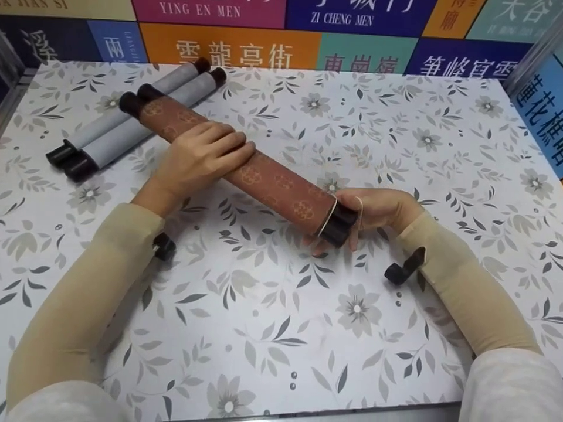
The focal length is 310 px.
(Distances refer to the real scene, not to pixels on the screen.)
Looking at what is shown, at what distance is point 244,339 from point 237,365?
3.5cm

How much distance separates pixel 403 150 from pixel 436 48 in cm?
29.7

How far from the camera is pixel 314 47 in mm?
713

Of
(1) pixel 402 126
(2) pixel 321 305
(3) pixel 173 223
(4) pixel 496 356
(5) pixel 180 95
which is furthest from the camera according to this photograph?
(1) pixel 402 126

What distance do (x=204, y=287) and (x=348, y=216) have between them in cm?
23.6

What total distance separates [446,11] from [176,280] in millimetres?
758

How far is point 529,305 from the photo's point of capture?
49.1 cm

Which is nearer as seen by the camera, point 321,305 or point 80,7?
point 321,305

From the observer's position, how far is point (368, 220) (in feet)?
1.62

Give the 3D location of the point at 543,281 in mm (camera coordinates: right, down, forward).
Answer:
(440, 119, 517)

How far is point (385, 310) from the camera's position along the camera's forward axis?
464 mm

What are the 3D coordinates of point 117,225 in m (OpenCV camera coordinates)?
(-0.202, 0.018, 0.381)

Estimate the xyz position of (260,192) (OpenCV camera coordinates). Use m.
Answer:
(-0.029, -0.026, 0.426)

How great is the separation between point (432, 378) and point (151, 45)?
82.2 cm

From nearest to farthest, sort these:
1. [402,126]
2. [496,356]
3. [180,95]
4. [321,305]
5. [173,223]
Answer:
[496,356] → [321,305] → [173,223] → [180,95] → [402,126]

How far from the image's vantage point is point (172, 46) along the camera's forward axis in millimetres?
698

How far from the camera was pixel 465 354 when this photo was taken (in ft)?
1.45

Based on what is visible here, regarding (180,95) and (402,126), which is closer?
(180,95)

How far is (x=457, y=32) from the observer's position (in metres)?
0.70

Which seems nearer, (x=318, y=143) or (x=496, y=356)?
(x=496, y=356)

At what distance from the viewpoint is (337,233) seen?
423 millimetres

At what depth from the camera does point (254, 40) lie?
0.69 m

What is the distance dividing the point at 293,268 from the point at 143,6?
23.63 inches
